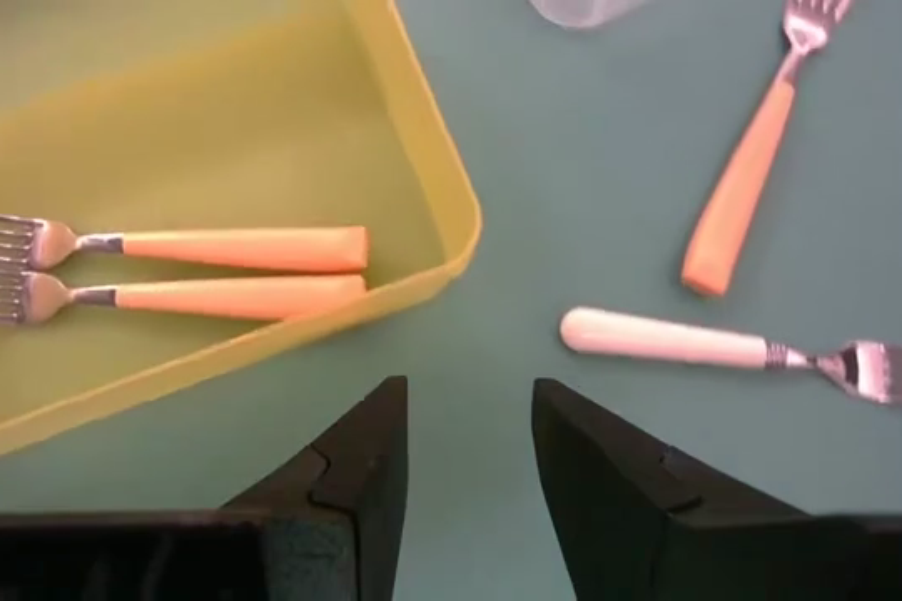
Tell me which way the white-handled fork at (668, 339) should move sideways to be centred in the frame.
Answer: left
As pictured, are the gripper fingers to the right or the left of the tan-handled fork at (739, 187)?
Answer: left
